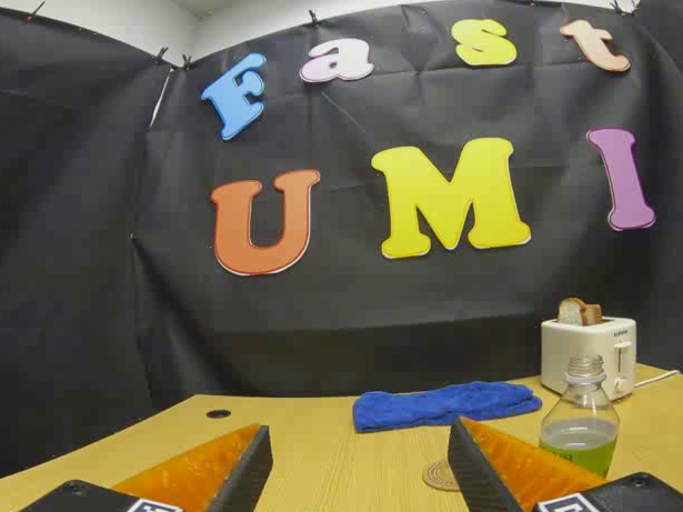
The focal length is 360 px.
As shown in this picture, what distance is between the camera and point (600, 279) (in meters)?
0.619

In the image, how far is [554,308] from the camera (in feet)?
2.105

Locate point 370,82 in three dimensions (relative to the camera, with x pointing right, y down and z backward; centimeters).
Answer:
(7.5, -55.7, -87.9)

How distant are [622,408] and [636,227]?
0.475 m

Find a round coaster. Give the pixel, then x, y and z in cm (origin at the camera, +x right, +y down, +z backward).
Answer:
(441, 475), at (11.6, 29.3, -32.5)

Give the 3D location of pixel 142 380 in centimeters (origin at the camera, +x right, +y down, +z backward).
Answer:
(-55.9, 37.9, -80.6)

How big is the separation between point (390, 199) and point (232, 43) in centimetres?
107.4

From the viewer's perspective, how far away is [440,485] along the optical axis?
0.301m

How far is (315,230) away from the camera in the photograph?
82.4 centimetres

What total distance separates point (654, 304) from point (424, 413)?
0.614m

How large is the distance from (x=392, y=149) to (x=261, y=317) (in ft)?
1.818

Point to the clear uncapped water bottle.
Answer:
(581,419)

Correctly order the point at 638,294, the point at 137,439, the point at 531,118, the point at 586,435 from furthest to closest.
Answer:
the point at 531,118
the point at 638,294
the point at 137,439
the point at 586,435

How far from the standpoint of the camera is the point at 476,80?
0.780 m

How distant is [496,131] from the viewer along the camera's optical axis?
742 mm

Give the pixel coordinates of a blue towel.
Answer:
[441,404]

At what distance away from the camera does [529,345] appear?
0.649m

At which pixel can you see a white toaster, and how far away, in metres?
(600, 343), 0.425 metres

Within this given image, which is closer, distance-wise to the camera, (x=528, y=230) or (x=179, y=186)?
(x=528, y=230)

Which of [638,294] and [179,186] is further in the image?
[179,186]

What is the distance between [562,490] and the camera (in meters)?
0.068
